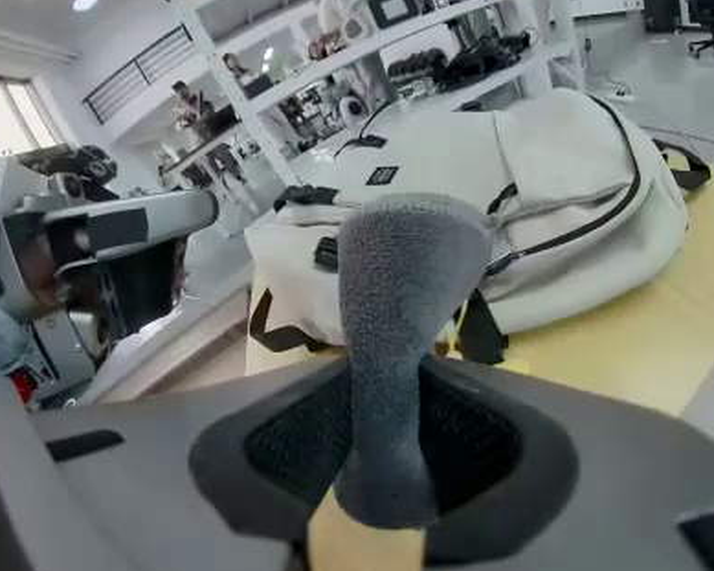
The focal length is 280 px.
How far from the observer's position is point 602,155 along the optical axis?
16.7 cm

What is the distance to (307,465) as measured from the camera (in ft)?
0.29

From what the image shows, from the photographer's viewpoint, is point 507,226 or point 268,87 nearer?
point 507,226

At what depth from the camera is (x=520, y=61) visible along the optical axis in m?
1.04

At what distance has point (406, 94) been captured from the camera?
4.084 feet

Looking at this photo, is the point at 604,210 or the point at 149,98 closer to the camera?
the point at 604,210

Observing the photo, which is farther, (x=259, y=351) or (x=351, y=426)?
(x=259, y=351)

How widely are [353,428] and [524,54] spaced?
2046mm

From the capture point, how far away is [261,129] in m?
0.86

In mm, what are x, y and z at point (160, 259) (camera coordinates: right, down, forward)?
(-130, -11, 167)

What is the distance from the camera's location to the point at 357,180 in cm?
30.9

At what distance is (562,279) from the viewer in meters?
0.18

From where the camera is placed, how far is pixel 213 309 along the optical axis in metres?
1.78

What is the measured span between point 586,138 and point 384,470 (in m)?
0.30

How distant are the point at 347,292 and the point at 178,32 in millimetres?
6701

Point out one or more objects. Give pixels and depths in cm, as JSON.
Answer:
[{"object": "cloth", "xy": [395, 298], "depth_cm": 10.0}, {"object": "backpack", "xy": [538, 195], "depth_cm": 18.6}]

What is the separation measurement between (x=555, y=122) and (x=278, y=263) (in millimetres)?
333

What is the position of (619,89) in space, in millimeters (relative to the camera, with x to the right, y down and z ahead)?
(2283, -1582, 1372)
